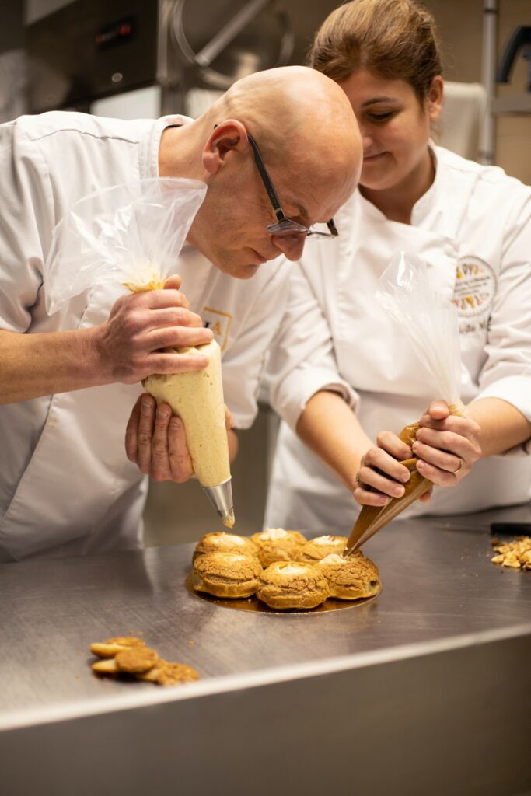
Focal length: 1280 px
**Question:** The white sleeve cuff located at (305, 389) and the piping bag filled with cream located at (144, 263): distance in feet?
**Answer:** 1.6 ft.

**Question:** Give the range difference of the piping bag filled with cream located at (144, 263) relative to the pastry crumb pile located at (137, 662). In feet, please.
**Answer:** 0.6 ft.

**Question:** For this image, determine the depth of the clear piping bag located at (434, 354). In feet, please.
**Answer:** 5.2 ft.

**Question:** Depth reading at the man's eyeglasses located at (279, 213) in feet?
**Answer:** 5.1 ft.

**Question:** Depth reading at the broken biscuit piece located at (169, 673) in feet?
**Answer:** 4.2 ft.

